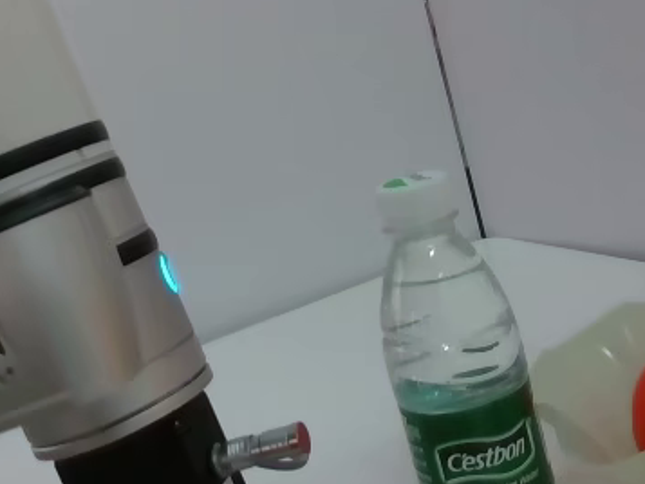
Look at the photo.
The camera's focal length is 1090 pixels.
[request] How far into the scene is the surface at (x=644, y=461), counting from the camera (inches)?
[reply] 17.1
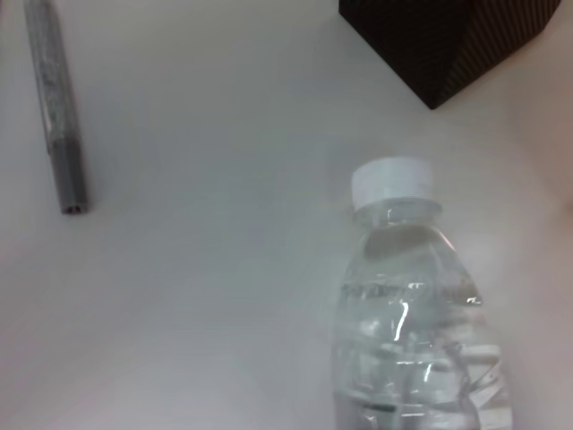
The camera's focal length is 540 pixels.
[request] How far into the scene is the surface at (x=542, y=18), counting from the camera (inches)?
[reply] 9.4
